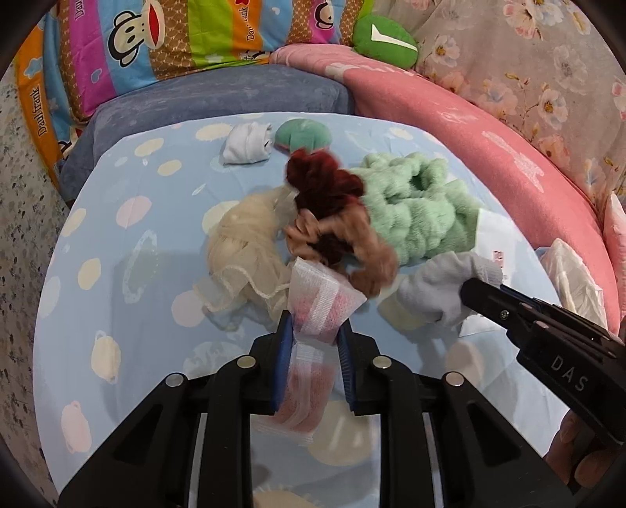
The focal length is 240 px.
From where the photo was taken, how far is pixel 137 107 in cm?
36.0

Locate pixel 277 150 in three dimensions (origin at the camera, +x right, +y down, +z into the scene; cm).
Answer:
(-4.8, -13.4, 29.1)

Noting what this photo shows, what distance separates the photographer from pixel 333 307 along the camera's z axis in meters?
0.11

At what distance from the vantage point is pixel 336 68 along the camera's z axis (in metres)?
0.60

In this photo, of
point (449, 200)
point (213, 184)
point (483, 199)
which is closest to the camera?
point (449, 200)

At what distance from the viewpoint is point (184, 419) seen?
2.07 inches

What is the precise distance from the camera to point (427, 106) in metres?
0.47

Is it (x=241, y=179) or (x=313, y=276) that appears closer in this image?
(x=313, y=276)

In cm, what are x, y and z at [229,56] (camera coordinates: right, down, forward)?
(-30.2, -70.7, 60.8)

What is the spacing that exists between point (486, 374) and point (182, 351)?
0.25 m

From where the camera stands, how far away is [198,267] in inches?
7.09

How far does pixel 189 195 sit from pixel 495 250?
30.5 cm

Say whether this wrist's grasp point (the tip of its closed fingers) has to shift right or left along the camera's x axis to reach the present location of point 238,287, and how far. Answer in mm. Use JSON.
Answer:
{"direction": "left", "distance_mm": 40}

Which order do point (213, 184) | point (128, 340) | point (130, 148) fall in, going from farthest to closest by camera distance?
1. point (130, 148)
2. point (213, 184)
3. point (128, 340)

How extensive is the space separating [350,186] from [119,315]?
20.1cm

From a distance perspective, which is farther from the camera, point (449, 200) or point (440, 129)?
point (440, 129)

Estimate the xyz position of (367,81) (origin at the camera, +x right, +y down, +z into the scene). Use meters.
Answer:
(0.156, -0.495, 0.550)

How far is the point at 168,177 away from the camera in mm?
240

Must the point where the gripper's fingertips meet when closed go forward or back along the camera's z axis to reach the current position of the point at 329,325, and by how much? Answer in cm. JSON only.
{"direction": "back", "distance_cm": 1.8}

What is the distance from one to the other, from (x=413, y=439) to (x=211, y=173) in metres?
0.29

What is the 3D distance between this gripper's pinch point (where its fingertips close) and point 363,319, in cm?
6.1

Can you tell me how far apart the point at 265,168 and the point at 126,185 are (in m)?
0.18

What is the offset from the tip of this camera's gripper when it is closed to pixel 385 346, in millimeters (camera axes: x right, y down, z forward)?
(54, 35, 34)

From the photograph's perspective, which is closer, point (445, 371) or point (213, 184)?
point (445, 371)

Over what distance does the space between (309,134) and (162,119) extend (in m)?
0.32

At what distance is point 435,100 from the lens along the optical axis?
1.781 ft

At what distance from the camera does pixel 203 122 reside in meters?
0.33
